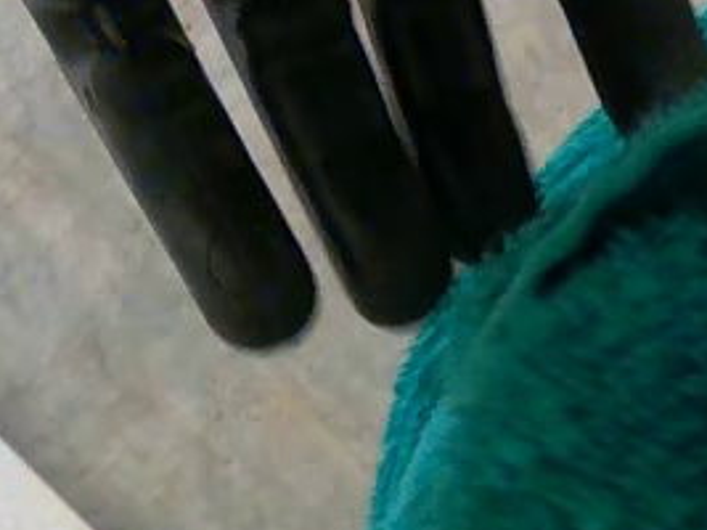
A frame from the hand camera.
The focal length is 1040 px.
### Find the depth of the surface at 282,496.
[A] 31.6 cm
[B] 46.2 cm
[C] 21.7 cm
B

### Find the depth of the surface at 530,3.
[A] 21.2 cm
[B] 44.2 cm
B

### Find the depth of the surface at 546,14.
[A] 12.3 cm
[B] 44.1 cm
[C] 83.4 cm
[D] 23.3 cm
B

### Find the depth of the surface at 321,401.
[A] 21.8 cm
[B] 45.9 cm
B

### Find the depth of the surface at 390,382.
[A] 68.6 cm
[B] 30.0 cm
[C] 45.3 cm
C

### Find the depth of the surface at 56,512.
[A] 25.6 cm
[B] 8.0 cm
[C] 14.3 cm
[D] 45.8 cm
D

### Tell me how far into the scene the surface at 72,518 sits, measured from the camera.
[A] 46.1 cm
[B] 13.2 cm
[C] 20.1 cm
[D] 30.4 cm
A

### Next, the distance between the surface at 72,518 and the surface at 321,401.
[A] 11.5 cm
[B] 7.8 cm
A

